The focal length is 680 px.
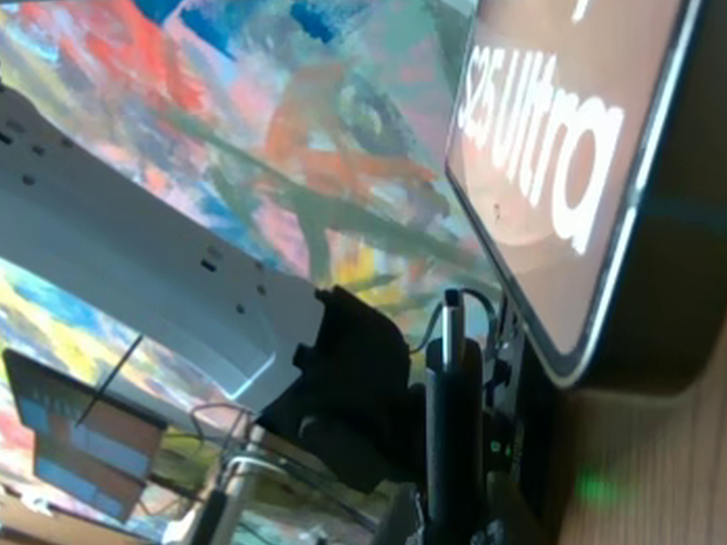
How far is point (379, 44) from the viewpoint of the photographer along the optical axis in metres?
0.874

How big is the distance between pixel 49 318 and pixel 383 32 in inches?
51.96

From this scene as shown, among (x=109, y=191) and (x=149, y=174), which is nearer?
(x=109, y=191)

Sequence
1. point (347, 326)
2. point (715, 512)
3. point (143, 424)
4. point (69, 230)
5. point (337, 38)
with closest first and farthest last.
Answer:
point (715, 512)
point (69, 230)
point (347, 326)
point (337, 38)
point (143, 424)

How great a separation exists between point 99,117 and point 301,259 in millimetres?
403

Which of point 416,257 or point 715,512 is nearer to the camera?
point 715,512

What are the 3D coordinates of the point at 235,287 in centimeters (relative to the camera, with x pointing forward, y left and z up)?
(35.5, 6.4, -0.8)

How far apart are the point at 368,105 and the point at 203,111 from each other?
0.868ft

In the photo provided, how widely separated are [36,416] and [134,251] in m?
1.576

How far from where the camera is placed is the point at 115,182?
345mm

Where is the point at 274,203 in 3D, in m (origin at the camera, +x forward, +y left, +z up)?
(1.164, 0.145, 0.115)

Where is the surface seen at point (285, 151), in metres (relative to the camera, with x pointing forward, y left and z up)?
(1.068, 0.117, 0.186)

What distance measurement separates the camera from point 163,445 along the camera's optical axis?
1.644 metres

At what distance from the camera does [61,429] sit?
1715mm

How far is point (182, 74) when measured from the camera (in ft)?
3.311

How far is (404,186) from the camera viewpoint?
1.055 m

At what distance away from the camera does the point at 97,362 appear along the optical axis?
1.928 meters

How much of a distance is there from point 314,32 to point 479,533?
2.887ft

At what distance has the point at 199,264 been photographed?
350mm

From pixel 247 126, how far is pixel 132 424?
2.725 ft

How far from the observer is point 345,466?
0.371 m

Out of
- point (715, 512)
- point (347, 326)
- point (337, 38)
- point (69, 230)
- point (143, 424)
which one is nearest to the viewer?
point (715, 512)

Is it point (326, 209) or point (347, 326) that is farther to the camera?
point (326, 209)
